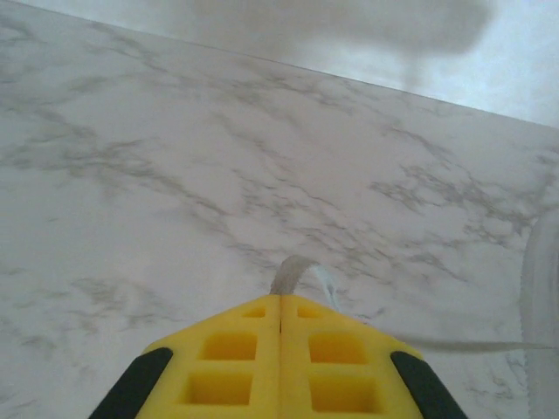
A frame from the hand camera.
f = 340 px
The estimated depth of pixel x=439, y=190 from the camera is 0.405 m.
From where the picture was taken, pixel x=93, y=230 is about 0.318 m away.
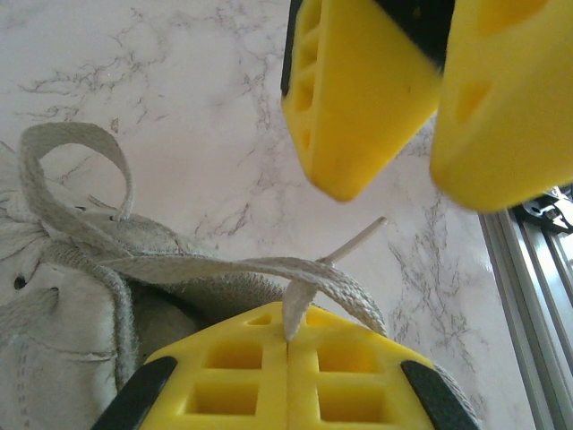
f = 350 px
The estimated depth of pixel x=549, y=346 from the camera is 0.257 m.
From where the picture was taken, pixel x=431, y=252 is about 0.273 m away.
